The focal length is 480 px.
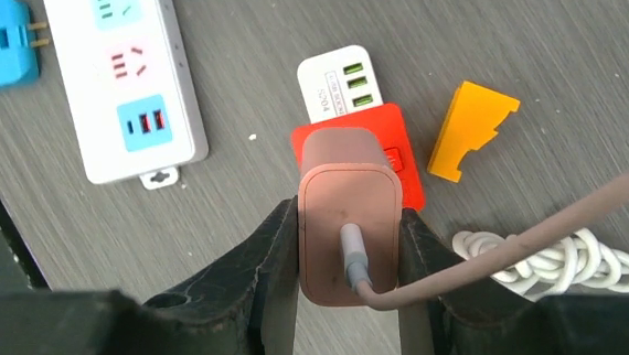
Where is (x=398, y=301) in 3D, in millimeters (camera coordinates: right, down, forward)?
(16, 24, 92)

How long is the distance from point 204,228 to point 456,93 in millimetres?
204

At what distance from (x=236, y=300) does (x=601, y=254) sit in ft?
0.917

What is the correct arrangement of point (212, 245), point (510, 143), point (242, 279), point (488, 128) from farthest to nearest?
point (212, 245) → point (510, 143) → point (488, 128) → point (242, 279)

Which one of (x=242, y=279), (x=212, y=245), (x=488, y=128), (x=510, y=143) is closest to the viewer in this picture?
(x=242, y=279)

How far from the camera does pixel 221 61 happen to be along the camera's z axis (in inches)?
13.84

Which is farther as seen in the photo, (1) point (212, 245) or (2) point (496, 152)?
(1) point (212, 245)

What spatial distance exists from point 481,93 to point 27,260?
353mm

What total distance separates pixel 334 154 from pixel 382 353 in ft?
0.832

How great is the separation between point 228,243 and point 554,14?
28.4 centimetres

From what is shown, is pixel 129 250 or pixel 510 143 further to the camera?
pixel 129 250

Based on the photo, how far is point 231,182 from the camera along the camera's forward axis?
0.354 m

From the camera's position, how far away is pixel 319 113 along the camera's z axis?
0.312m

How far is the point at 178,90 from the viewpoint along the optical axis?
32.6 centimetres

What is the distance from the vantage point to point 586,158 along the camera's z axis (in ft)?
1.038

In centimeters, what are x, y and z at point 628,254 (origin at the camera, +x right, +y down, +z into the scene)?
(22.0, 5.4, 31.5)

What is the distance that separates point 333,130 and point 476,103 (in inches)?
6.82

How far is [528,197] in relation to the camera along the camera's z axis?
0.323m

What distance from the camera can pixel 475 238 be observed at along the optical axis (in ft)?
1.020

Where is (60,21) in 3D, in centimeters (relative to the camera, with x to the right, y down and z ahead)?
(-17.2, -10.6, 33.6)

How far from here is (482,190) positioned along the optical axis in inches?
12.90

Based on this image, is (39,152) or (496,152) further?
(39,152)

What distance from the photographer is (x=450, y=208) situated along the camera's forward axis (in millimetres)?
332
